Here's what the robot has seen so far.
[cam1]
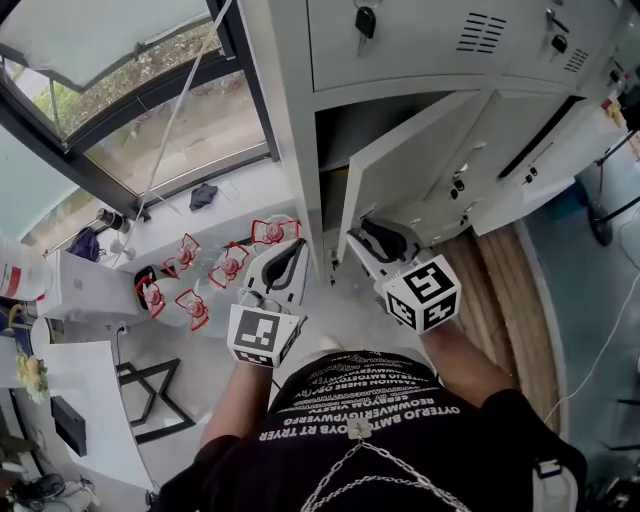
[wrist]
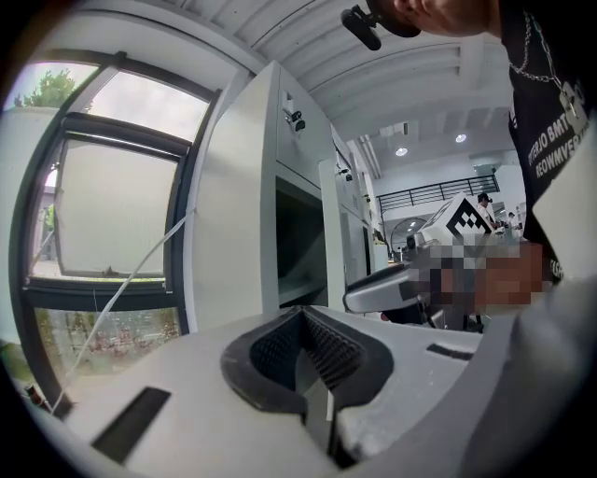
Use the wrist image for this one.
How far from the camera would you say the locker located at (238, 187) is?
Approx. 24.0cm
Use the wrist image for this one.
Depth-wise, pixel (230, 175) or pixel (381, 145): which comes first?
Pixel (230, 175)
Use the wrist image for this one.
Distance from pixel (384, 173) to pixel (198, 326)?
Approx. 778.8cm
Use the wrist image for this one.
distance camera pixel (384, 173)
Approx. 580.0cm
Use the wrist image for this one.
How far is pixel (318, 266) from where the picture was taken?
Approx. 47.0cm
